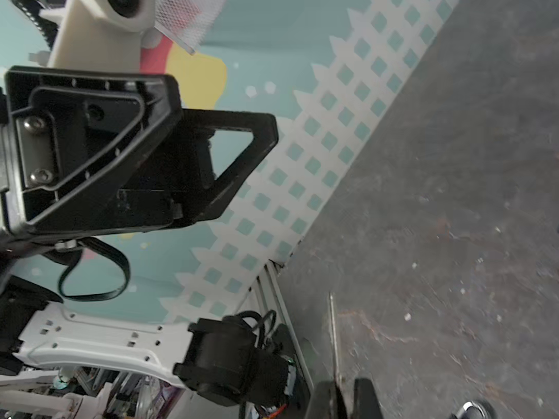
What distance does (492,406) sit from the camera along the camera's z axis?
252 mm

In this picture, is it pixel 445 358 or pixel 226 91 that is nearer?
pixel 445 358

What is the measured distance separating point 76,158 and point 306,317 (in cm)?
43.9

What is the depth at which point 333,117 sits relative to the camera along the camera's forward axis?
28.35 inches

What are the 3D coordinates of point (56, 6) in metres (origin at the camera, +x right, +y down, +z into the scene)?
(-0.116, -0.102, 0.213)

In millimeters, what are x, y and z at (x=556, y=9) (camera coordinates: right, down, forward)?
(355, -243, 384)

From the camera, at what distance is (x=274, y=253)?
784mm

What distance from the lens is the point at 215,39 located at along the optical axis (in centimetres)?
64.5

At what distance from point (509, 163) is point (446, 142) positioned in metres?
0.122

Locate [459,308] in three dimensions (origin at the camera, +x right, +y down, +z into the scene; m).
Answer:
(0.179, 0.092, 0.316)

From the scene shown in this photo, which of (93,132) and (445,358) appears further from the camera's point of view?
(445,358)

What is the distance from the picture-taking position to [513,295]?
0.276 m

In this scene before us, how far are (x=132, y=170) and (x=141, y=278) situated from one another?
64.2 cm

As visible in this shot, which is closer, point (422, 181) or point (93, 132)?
point (93, 132)

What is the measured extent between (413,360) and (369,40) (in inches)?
23.22

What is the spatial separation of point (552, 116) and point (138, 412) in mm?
1141

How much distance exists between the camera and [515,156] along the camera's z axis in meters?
0.340

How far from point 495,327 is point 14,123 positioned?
13.50 inches

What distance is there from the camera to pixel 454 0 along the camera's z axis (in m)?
0.693

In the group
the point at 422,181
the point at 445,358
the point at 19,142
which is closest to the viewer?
the point at 19,142

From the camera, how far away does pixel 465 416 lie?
26.6cm

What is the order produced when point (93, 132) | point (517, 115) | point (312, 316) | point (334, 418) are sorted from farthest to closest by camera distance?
point (312, 316) > point (517, 115) > point (93, 132) > point (334, 418)

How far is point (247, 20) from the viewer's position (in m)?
0.644
